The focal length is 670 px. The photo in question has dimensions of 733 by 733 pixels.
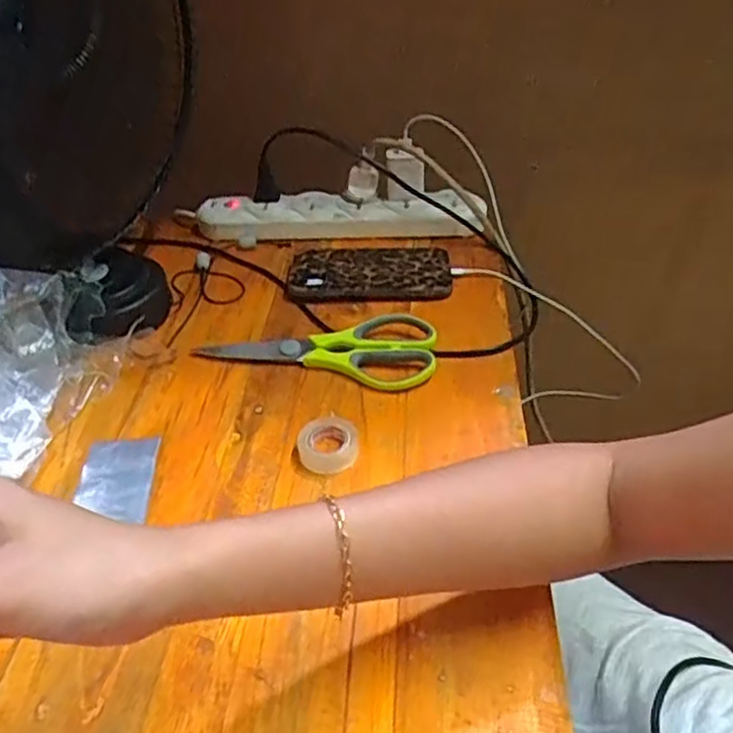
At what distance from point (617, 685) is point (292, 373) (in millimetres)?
354

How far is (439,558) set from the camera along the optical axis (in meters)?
0.31

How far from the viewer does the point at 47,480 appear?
1.541ft

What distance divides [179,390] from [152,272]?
138 mm

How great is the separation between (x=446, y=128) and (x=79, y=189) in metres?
0.38

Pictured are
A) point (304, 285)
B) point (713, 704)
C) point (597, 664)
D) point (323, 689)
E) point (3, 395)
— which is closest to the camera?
point (323, 689)

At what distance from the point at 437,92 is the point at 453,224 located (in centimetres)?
13.0

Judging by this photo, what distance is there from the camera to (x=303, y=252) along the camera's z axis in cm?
66.6

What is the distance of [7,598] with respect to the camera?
0.22 m

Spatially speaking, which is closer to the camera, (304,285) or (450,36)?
(450,36)

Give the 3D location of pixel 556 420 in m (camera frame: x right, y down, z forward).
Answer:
(0.246, 0.070, 0.868)

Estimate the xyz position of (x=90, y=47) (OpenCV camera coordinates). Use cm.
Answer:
(-23.9, -27.6, 58.1)

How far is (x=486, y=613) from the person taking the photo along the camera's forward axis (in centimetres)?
37.3

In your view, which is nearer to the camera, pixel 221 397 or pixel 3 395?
pixel 3 395

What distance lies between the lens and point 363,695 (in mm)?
347

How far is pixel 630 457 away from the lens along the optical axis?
1.074 ft

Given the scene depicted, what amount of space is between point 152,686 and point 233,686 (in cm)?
4.2

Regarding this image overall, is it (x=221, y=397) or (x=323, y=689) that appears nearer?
(x=323, y=689)

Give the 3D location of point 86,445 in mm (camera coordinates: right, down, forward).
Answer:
(-205, 57, 489)

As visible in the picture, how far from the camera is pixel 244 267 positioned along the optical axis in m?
0.66

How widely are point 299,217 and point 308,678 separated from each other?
0.47 meters

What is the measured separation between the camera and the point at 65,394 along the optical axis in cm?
51.3

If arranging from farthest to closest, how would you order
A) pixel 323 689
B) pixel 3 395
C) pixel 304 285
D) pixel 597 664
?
1. pixel 304 285
2. pixel 597 664
3. pixel 3 395
4. pixel 323 689
